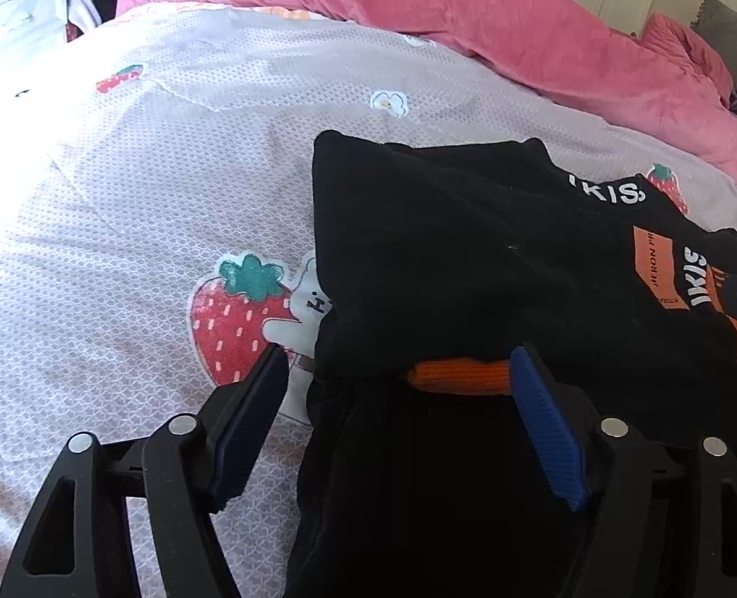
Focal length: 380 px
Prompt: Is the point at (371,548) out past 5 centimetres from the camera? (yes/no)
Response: yes

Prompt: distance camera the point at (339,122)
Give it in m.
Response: Approximately 0.261 metres.

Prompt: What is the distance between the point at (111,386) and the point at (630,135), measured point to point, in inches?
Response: Approximately 21.6 inches.

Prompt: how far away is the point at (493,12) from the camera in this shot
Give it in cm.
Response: Maybe 39.4 centimetres.

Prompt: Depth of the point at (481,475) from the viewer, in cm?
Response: About 12.3 centimetres from the camera.

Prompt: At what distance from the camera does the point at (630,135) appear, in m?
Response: 0.365 metres, roughly.

